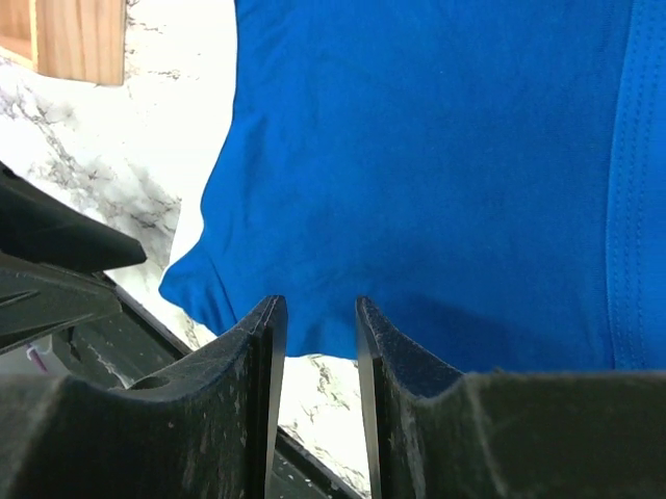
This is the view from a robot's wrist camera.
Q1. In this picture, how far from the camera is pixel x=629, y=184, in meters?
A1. 0.118

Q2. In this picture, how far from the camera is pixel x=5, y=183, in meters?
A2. 0.214

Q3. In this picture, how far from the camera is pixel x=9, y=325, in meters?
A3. 0.197

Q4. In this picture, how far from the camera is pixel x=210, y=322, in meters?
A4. 0.206

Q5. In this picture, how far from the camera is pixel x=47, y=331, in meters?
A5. 0.204

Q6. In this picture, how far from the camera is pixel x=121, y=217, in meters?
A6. 0.301

